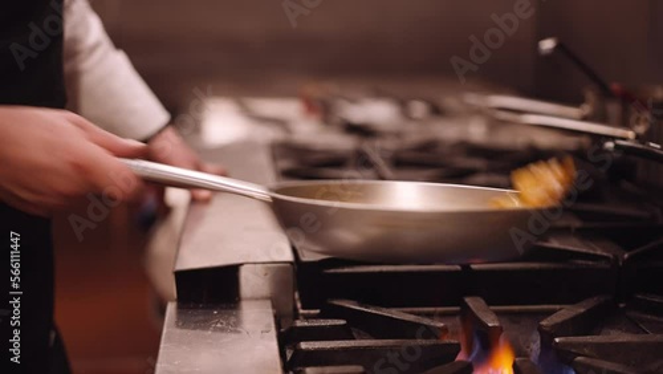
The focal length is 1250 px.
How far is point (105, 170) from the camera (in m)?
1.10
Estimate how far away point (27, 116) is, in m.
1.09
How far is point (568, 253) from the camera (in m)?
1.25
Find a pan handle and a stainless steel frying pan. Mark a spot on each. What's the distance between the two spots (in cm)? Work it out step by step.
Pan handle: pixel (195, 179), depth ≈ 117.7 cm
Stainless steel frying pan: pixel (375, 215), depth ≈ 116.5 cm
Difference in the image plane ≈ 17.2 cm
Depth difference = 117.7 - 116.5 = 1.2 cm
Total distance = sqrt(difference in the image plane^2 + depth difference^2) = sqrt(17.2^2 + 1.2^2) = 17.2 cm
